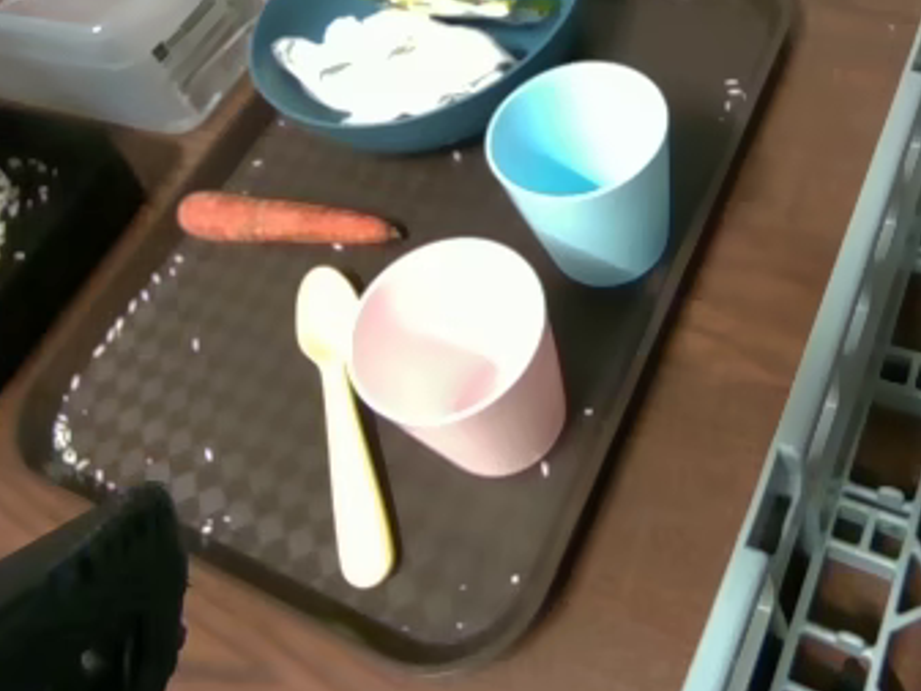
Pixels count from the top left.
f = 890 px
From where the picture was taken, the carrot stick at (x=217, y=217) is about 47.0 cm away.
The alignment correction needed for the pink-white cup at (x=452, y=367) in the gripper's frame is 4.7 cm left and 13.4 cm down.
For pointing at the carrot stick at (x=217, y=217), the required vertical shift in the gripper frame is down.
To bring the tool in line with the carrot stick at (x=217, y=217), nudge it left.
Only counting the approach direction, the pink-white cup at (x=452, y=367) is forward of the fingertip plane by 24.0 cm.
